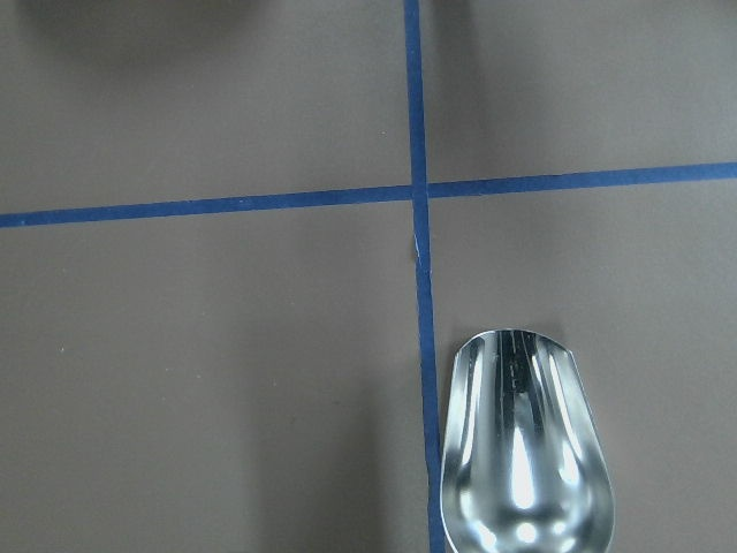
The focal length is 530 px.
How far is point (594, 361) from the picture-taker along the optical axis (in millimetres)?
341

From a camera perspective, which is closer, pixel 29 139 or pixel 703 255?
pixel 703 255

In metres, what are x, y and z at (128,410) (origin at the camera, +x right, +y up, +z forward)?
(-0.169, -0.095, 0.373)

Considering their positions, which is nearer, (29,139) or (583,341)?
(583,341)

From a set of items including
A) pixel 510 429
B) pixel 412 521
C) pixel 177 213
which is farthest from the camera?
pixel 177 213

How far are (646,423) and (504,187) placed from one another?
0.573 feet

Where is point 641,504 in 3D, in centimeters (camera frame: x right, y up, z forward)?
(17.2, -14.5, 33.5)

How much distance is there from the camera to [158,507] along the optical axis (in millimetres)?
368

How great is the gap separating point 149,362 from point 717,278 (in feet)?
1.245

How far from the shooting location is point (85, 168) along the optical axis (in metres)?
0.382

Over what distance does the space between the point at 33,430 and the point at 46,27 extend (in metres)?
0.294

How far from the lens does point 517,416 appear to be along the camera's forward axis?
0.326 meters

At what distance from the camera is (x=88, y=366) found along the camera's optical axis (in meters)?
0.377

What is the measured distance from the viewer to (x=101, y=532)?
372mm

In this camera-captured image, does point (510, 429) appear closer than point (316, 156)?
Yes

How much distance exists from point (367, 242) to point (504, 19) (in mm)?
174

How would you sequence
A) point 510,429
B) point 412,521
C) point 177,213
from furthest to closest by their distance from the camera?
point 177,213
point 412,521
point 510,429

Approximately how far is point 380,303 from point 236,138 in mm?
152

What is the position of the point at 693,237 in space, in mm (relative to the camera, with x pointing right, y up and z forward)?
(205, 23, 336)

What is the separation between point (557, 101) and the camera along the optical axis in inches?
13.69

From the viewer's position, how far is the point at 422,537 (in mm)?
348

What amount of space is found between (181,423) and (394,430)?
14.7cm

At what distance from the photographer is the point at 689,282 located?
33.5 centimetres
